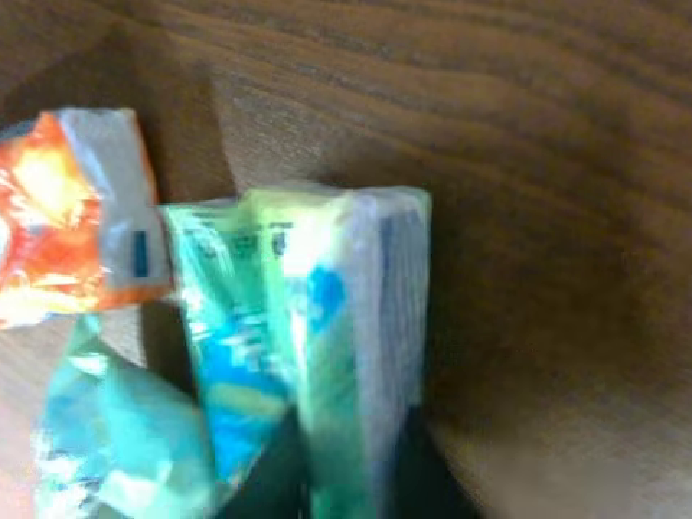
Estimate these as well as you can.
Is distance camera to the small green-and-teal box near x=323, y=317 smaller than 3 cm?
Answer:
no
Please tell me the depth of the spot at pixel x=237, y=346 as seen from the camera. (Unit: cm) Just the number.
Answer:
9.4
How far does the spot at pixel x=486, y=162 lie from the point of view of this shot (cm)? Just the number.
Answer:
8.6
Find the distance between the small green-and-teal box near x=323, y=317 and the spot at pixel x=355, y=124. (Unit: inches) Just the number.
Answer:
1.8
